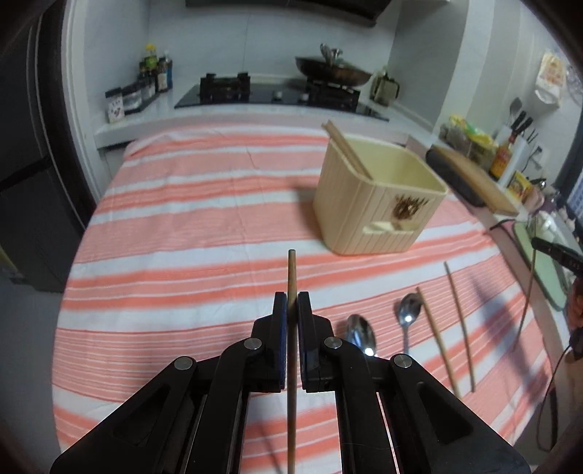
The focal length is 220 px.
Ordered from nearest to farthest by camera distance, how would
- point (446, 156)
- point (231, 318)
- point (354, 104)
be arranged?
point (231, 318) < point (446, 156) < point (354, 104)

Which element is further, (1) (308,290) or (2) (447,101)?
(2) (447,101)

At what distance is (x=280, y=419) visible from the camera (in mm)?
166

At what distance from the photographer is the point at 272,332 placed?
0.08 metres

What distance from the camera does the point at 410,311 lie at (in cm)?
24.8

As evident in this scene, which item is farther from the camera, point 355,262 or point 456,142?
point 456,142

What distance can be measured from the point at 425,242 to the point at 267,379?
0.40 metres

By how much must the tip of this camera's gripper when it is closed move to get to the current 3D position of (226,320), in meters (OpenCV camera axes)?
(-0.069, 0.051, 0.098)

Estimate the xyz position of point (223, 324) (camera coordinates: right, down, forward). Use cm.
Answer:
(-7.2, 9.0, 22.6)

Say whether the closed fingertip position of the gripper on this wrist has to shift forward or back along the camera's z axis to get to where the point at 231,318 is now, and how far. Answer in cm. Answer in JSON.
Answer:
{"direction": "forward", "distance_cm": 10.1}

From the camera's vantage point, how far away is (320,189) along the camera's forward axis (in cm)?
33.4

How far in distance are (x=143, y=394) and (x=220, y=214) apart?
0.31 meters

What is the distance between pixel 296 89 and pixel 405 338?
1000 mm

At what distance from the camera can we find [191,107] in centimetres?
53.7

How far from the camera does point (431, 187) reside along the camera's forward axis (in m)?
0.29

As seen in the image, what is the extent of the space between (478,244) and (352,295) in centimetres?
37.6

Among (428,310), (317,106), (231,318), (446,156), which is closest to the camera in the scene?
(231,318)

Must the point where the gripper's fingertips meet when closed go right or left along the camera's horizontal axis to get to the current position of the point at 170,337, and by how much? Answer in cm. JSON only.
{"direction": "left", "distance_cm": 12.8}

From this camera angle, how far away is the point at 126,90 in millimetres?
441

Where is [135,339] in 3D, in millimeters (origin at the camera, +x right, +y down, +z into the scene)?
(-171, 109, 190)

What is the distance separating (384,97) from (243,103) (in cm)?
83.3

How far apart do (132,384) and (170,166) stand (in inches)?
15.90

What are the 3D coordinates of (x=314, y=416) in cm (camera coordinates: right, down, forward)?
(2.4, 17.1, 17.1)

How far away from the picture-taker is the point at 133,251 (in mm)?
261

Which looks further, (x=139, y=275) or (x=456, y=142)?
(x=456, y=142)

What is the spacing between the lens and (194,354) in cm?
19.8

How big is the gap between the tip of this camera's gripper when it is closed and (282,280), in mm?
144
